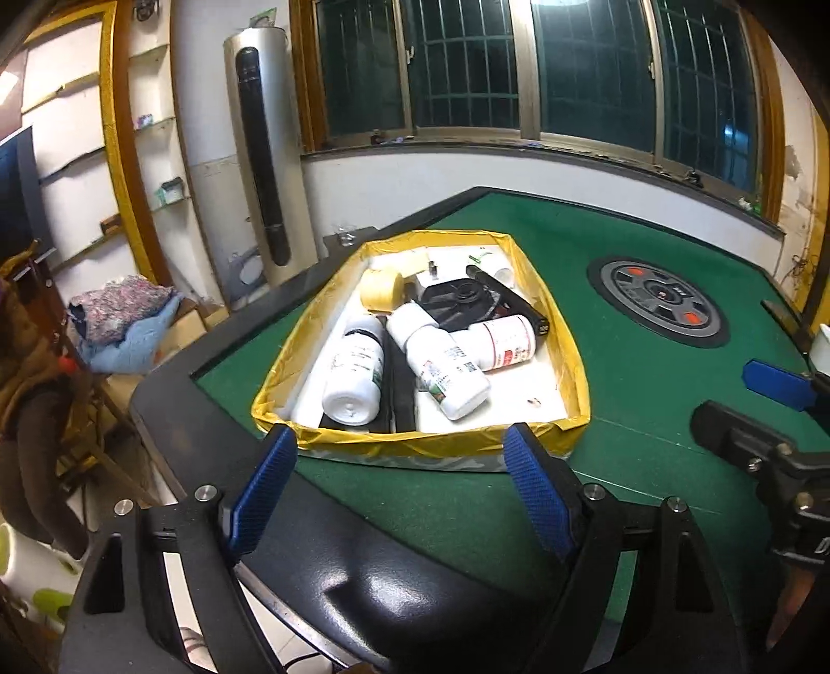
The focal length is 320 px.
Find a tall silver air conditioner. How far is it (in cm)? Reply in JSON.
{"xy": [259, 155], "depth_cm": 131.4}
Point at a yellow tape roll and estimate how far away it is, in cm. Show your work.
Location: (381, 290)
Endpoints: (358, 289), (403, 289)
Apparent size = 403 - 358 = 45 px
True size ≈ 4.1 cm
Distance from the camera = focal length · true size / apparent size = 320 · 4.1 / 45 = 29.2 cm
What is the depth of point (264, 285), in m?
1.995
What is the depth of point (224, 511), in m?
0.061
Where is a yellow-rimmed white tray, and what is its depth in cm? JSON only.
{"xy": [415, 445], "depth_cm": 14.3}
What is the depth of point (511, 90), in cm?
111.3
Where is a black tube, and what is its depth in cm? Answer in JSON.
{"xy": [511, 300], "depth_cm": 23.7}
